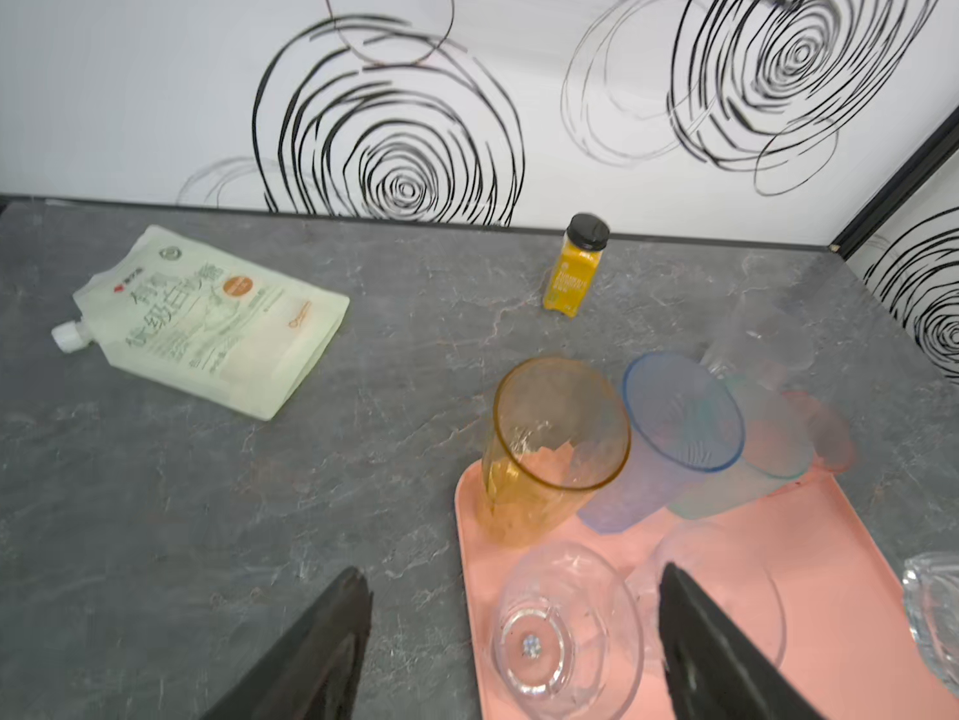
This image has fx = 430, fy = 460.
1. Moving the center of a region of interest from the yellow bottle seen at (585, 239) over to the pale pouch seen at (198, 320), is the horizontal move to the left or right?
left
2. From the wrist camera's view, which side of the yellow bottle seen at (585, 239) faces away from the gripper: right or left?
right
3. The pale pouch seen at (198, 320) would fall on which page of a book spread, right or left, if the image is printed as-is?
left
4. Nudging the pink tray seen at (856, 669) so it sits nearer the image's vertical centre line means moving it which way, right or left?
left
